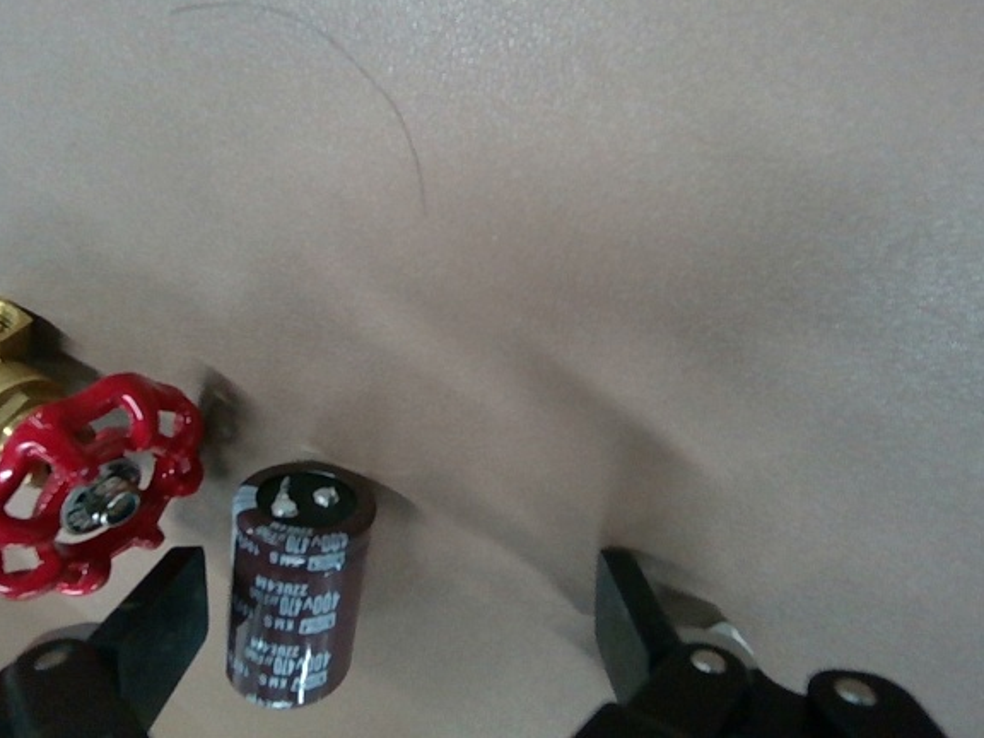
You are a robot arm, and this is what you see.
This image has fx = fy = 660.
In a left-right flipped copy of this image, is the gripper to the right or left of the red handwheel?
1) left
2) right

1) left

Which direction, left or right, would the red handwheel travel in this view if relocated to the gripper's other side?
1) right
2) left

1) right

If I add a logo on one half, which half makes it overlap the brown electrolytic capacitor, right or left?
1) left
2) right

1) left

Pulling the brown electrolytic capacitor toward the side edge of the photo it's closest to: left or right?
1) right
2) left

2) left

